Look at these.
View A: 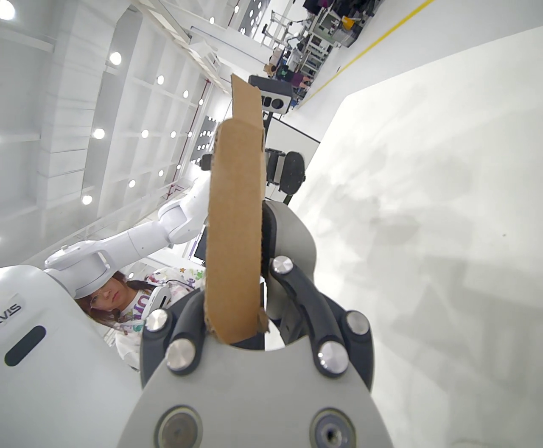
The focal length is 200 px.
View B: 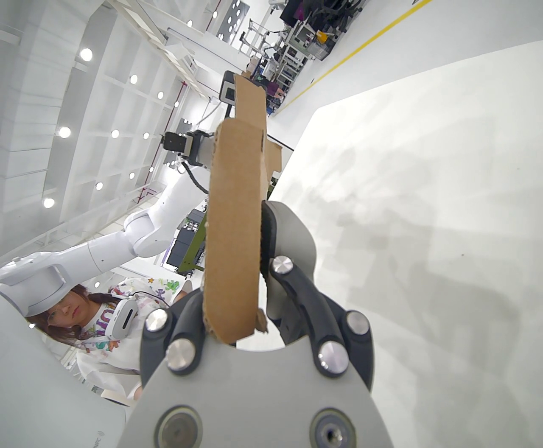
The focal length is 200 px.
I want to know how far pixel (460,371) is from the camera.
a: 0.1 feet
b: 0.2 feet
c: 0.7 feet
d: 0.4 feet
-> d
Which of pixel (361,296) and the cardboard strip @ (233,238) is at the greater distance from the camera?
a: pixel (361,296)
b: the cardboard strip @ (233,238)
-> a
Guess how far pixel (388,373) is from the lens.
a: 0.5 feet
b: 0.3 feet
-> a
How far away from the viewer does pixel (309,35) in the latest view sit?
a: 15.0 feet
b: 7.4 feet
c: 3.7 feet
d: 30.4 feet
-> b
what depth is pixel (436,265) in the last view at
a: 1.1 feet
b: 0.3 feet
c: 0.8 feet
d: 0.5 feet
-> d
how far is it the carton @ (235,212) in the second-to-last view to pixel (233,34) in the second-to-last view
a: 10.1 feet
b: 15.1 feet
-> b
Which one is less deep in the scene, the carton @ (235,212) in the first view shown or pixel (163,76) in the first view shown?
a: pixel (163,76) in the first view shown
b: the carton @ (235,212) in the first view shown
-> b
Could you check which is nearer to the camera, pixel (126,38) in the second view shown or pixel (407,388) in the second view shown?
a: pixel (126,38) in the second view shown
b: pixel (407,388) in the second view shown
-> b
